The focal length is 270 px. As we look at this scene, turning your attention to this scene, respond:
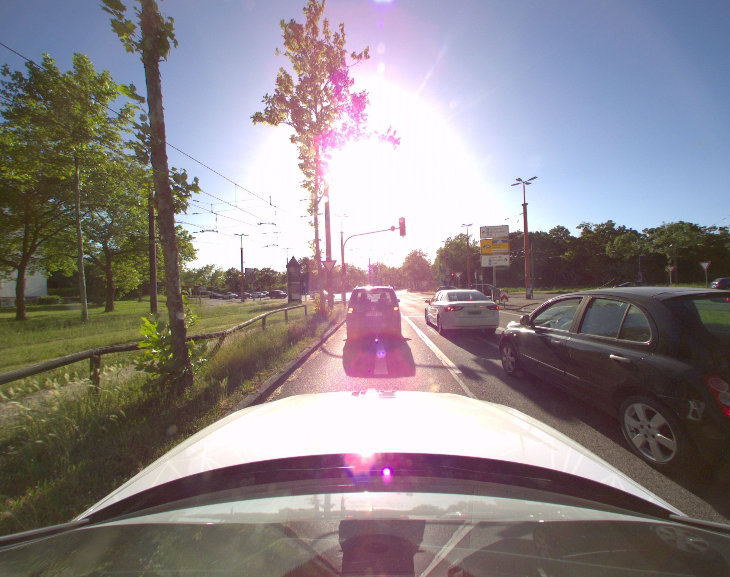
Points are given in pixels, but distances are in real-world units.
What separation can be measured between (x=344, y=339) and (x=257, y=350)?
299 centimetres

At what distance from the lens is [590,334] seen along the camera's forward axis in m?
3.02

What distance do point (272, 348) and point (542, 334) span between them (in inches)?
209

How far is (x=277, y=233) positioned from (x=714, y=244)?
74332 mm

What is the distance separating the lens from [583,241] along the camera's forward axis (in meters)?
61.9

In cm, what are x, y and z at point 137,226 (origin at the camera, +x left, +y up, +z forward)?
(1828, 467, 2144)

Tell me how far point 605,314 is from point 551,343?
70cm

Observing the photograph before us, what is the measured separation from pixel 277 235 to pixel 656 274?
7184 cm

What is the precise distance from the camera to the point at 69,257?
91.2 ft

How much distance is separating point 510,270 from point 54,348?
7230 cm

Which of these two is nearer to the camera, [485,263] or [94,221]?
[485,263]

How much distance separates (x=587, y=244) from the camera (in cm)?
6191

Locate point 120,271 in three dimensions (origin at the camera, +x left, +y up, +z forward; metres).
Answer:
(25.69, 1.56, 28.07)

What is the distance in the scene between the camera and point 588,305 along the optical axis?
10.8 ft

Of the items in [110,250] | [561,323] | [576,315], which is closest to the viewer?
[576,315]

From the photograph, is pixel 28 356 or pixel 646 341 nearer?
pixel 646 341

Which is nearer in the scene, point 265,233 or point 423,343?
point 423,343

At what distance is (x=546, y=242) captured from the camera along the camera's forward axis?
6017 centimetres

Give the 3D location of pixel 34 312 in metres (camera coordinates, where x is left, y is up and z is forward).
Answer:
(34.00, -2.50, 27.69)

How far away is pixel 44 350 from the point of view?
6.99 m

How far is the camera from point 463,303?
817cm

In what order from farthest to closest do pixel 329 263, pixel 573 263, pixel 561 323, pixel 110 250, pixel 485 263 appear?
pixel 573 263, pixel 110 250, pixel 485 263, pixel 329 263, pixel 561 323

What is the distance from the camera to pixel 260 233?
22.7 m
